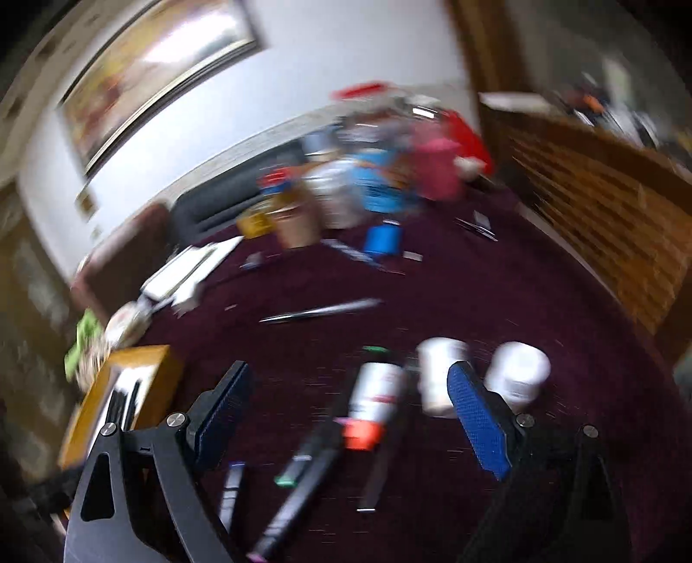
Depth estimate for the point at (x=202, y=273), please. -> 0.520 metres.
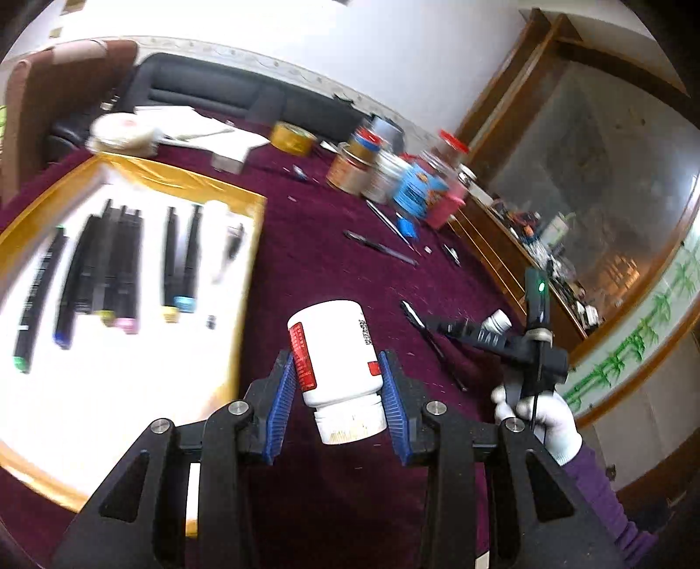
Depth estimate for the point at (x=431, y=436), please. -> 0.068 metres.
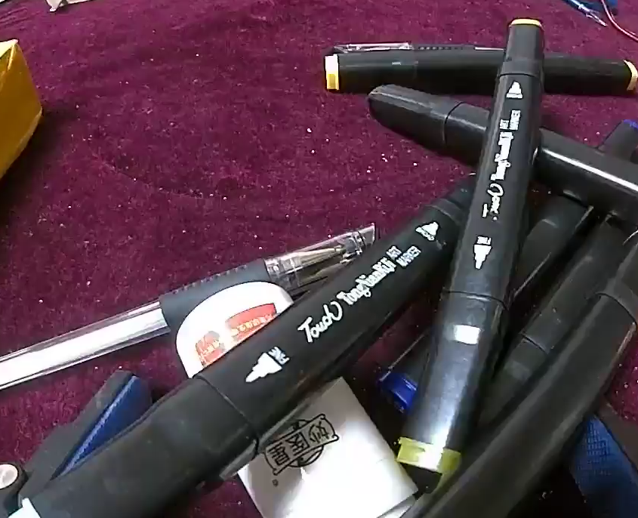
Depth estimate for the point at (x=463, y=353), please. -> 0.088 metres.
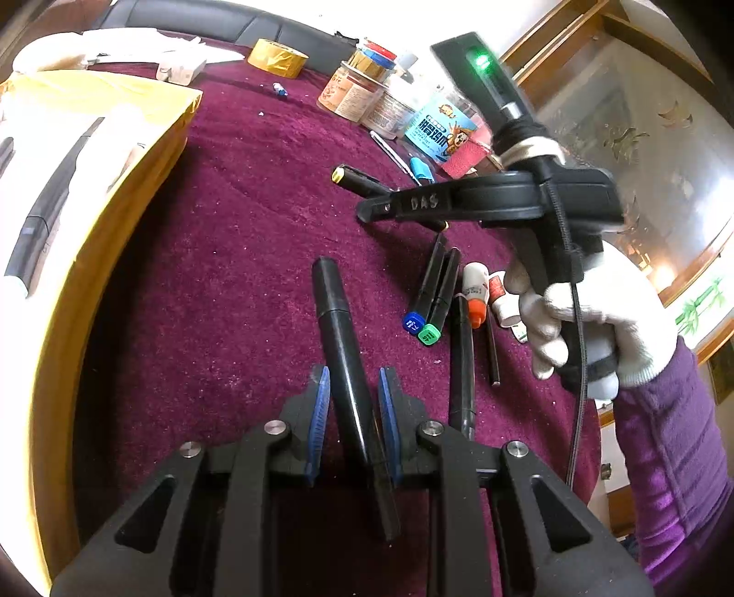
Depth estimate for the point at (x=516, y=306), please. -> 0.261 metres.
